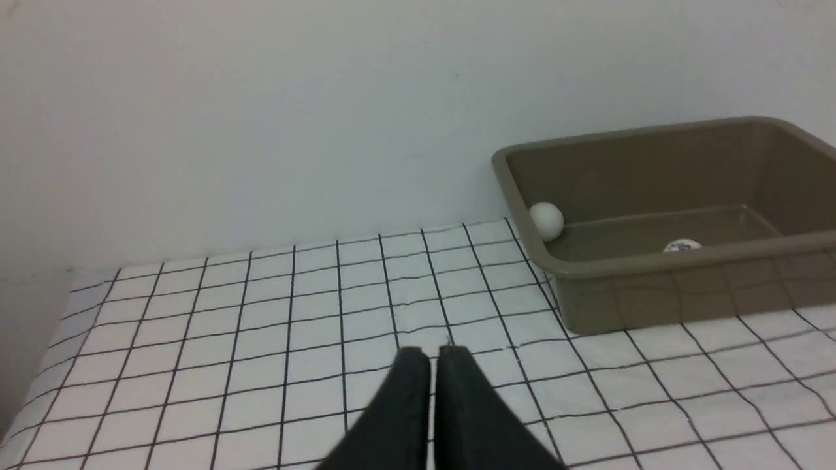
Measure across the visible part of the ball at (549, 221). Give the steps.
True size ~ 3.9 cm
Endpoints: (539, 202), (557, 236)
Size in the image = sqrt((557 - 539)**2 + (236 - 202)**2) = 38 px
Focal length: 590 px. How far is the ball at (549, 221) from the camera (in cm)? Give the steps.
Distance from the camera = focal length * true size / size in the image = 590 * 3.9 / 38 = 60.6 cm
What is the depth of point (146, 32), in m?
0.538
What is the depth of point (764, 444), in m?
0.398
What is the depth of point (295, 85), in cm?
57.4
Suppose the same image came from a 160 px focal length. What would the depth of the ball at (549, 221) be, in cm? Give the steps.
Distance from the camera = focal length * true size / size in the image = 160 * 3.9 / 38 = 16.4 cm
